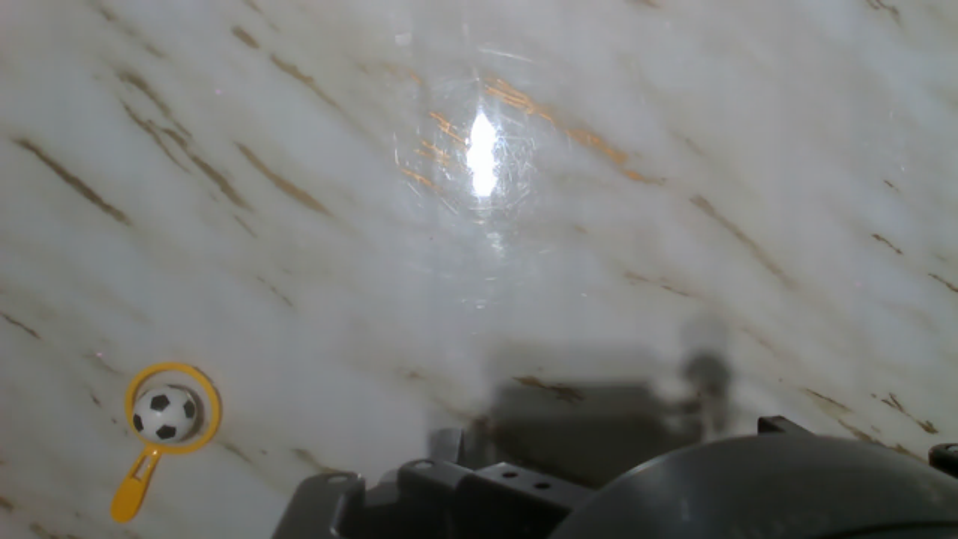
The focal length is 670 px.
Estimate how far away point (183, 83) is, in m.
0.426
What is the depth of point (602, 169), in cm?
42.7
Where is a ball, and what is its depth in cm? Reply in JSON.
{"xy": [165, 409], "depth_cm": 39.9}
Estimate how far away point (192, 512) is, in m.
0.432
